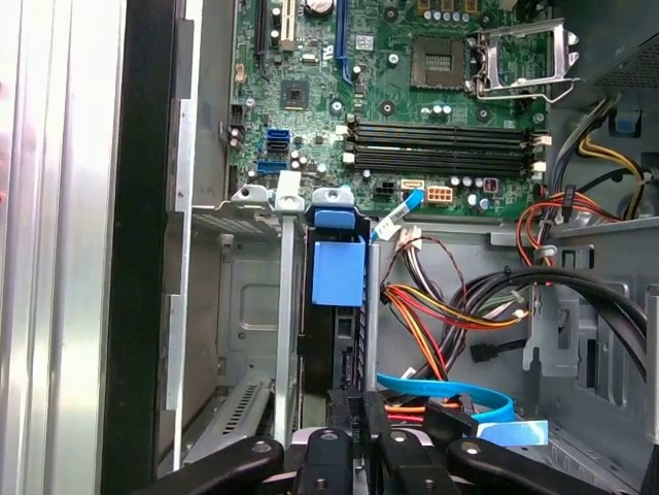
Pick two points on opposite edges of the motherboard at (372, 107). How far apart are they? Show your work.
Physical span ≈ 24.4 cm
Edges: (231, 106), (545, 109)
Span in pixels = √((545 - 231)² + (109 - 106)²) = 314 px
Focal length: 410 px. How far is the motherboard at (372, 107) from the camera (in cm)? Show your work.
Distance = focal length · physical span / span in pixels = 410 · 24.4 / 314 = 31.9 cm
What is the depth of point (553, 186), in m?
0.30
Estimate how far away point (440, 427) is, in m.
0.13
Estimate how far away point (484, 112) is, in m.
0.32
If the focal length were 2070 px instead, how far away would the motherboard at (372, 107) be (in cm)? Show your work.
Distance = focal length · physical span / span in pixels = 2070 · 24.4 / 314 = 160.9 cm
